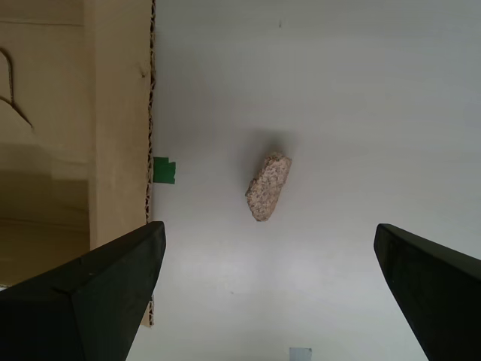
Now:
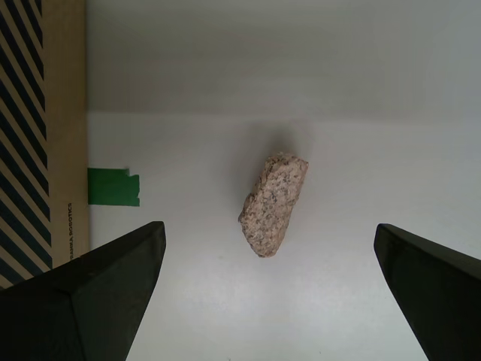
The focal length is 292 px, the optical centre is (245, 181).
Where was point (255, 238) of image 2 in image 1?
[255, 207]
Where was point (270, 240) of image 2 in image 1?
[265, 209]
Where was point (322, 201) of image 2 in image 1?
[304, 187]
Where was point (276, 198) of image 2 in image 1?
[270, 182]
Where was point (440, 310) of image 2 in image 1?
on the gripper
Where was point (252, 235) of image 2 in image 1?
[254, 205]
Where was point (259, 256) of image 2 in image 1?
[257, 220]
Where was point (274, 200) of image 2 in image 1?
[269, 183]
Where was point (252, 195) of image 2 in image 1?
[255, 179]
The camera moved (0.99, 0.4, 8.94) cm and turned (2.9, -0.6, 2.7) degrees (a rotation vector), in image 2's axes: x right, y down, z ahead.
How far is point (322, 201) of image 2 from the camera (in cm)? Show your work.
Match in image 1: (304, 187)
Lens distortion: small
Corrected for the turn = (304, 187) rotated by (-2.9, 0.6, -2.7) degrees = (308, 199)
Parallax in x = 308 - 322 = -14 px
Pixels from centre = 308 - 245 = 63 px
Depth = (focal length · move right - pixels from centre · move ahead) / parallax = (292 · 0.99 - 63 · 8.94) / (-14) = (289.08 - 563.22) / (-14) = -274.14 / (-14) = 19.6 cm
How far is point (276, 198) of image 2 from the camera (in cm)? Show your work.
Match in image 1: (270, 182)
Lens distortion: small
Corrected for the turn = (270, 182) rotated by (-2.9, 0.6, -2.7) degrees = (273, 196)
Parallax in x = 273 - 276 = -3 px, too small to triangulate
Depth ≈ 16.5 cm
